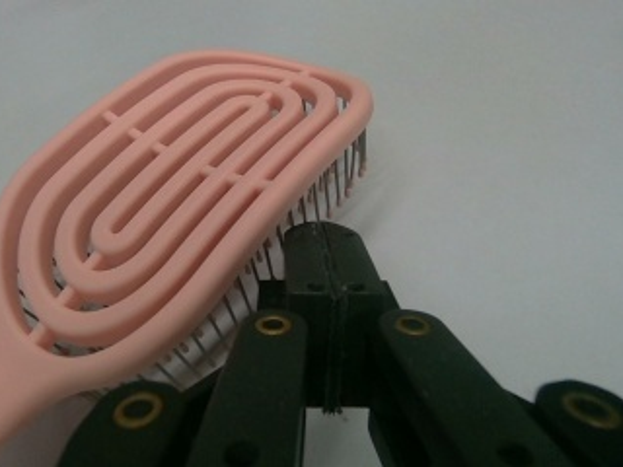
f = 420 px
hairbrush position in the image - (183, 205)
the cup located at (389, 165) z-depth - not in this picture
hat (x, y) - not in frame
